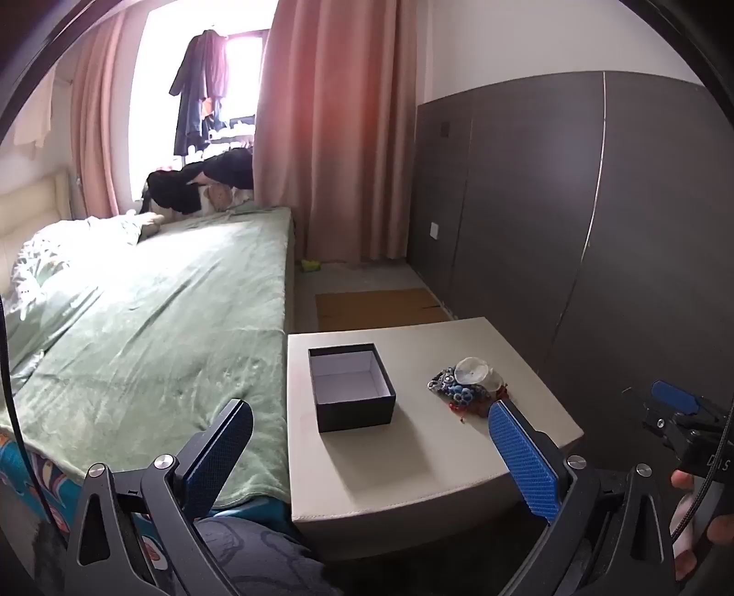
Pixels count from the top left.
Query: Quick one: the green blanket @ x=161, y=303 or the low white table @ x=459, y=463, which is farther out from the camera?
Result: My answer is the green blanket.
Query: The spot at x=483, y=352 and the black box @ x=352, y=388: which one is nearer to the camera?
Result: The black box @ x=352, y=388, by the look of it.
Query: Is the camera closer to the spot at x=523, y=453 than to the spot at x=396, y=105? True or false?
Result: true
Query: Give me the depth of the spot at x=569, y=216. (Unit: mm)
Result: The camera is 633mm from the spot at x=569, y=216.
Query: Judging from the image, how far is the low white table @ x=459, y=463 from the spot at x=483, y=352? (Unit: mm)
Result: I'd say 253mm.
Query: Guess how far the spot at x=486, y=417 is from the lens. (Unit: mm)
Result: I'd estimate 375mm.
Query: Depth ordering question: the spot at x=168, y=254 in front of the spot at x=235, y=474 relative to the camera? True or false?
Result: false
